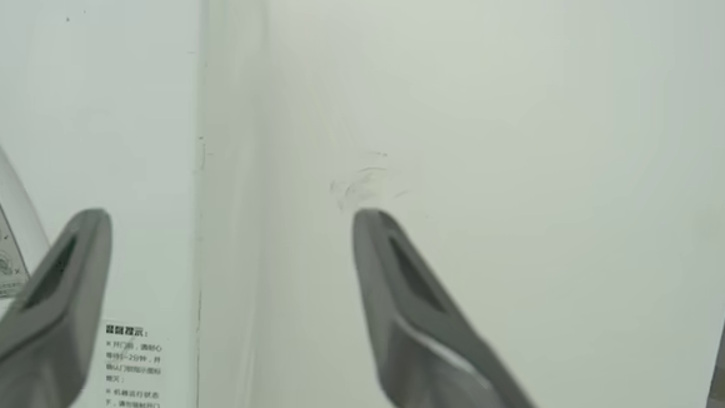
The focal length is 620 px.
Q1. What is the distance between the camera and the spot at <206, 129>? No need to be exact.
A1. 0.29m

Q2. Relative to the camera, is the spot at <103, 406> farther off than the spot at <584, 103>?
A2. no

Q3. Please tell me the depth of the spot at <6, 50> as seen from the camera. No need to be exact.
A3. 0.26m

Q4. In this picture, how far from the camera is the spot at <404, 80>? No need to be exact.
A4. 0.91m

